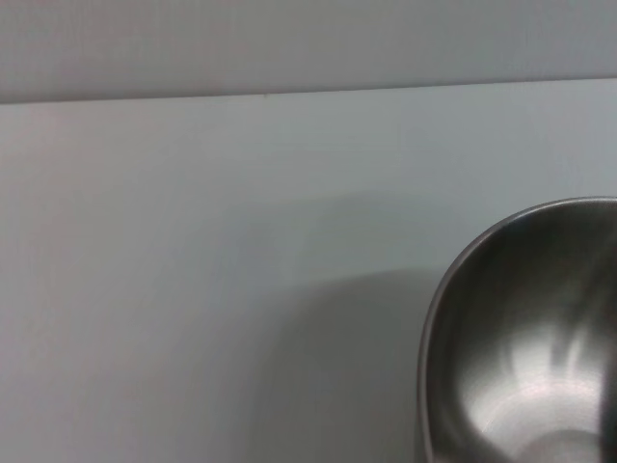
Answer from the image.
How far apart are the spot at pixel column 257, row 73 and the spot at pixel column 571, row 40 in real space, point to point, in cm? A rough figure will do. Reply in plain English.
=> The straight-line distance between the spot at pixel column 257, row 73 and the spot at pixel column 571, row 40 is 24cm.
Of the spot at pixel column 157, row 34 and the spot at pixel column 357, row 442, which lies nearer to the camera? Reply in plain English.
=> For the spot at pixel column 157, row 34 versus the spot at pixel column 357, row 442, closer to the camera is the spot at pixel column 357, row 442.
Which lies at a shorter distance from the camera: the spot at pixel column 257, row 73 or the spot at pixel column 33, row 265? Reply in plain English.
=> Checking the spot at pixel column 257, row 73 against the spot at pixel column 33, row 265, the one with less depth is the spot at pixel column 33, row 265.
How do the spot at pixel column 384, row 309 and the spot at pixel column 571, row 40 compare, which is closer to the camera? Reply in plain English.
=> Looking at the spot at pixel column 384, row 309 and the spot at pixel column 571, row 40, the camera sits closer to the spot at pixel column 384, row 309.
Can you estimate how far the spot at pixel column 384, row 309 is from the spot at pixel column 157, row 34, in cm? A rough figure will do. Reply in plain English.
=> As the crow flies, the spot at pixel column 157, row 34 to the spot at pixel column 384, row 309 is 21cm.
